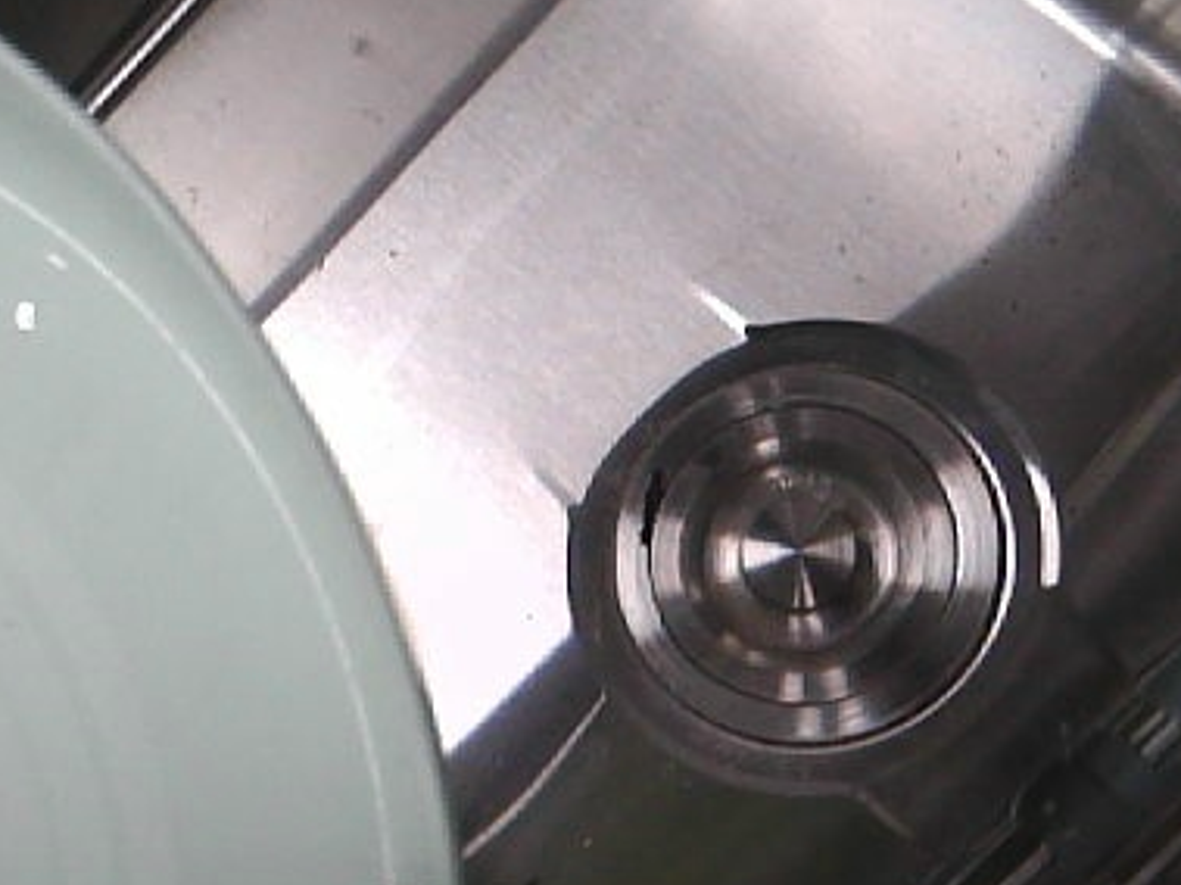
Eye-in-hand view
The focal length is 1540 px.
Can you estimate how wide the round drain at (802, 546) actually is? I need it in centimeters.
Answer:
~13.2 cm.
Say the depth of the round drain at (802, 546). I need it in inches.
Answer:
~17.6 in.
